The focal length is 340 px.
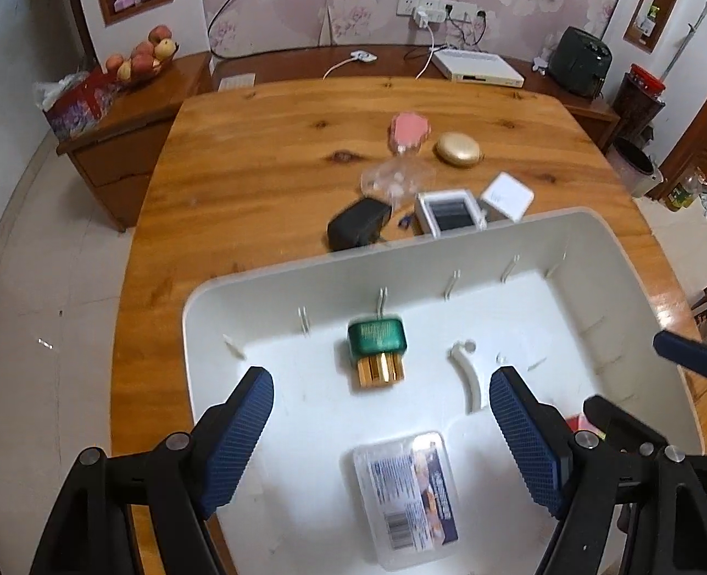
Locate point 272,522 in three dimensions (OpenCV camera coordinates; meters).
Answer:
(-0.060, 0.162, 0.189)

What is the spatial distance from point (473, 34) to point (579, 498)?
1.589 m

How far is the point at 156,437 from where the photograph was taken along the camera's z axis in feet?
0.694

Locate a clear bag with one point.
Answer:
(391, 179)

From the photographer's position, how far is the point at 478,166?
0.359 meters

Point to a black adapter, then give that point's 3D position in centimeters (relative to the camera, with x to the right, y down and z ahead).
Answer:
(358, 223), at (0.4, -5.3, 27.9)

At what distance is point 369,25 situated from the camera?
1.028m

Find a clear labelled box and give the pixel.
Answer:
[408,498]

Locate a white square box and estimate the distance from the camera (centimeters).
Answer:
(507, 195), 30.0 centimeters

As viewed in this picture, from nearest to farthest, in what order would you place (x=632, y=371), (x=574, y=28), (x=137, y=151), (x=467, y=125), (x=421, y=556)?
(x=421, y=556)
(x=632, y=371)
(x=467, y=125)
(x=137, y=151)
(x=574, y=28)

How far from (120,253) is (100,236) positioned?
18.2 centimetres

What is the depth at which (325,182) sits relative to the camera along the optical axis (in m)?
0.334

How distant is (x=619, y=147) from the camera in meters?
1.112

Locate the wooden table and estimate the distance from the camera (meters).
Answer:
(246, 179), 0.334 meters

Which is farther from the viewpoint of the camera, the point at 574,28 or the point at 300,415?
the point at 574,28

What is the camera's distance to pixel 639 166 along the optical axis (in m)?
1.094

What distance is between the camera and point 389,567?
153mm

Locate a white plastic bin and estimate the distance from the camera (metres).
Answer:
(619, 267), 0.206 metres

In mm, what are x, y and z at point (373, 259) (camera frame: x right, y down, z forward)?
(12, -17, 201)

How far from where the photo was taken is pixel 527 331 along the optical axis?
260mm

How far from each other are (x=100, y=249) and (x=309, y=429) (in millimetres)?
1309

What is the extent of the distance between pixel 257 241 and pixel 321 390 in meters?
0.145

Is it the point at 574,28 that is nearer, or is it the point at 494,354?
the point at 494,354
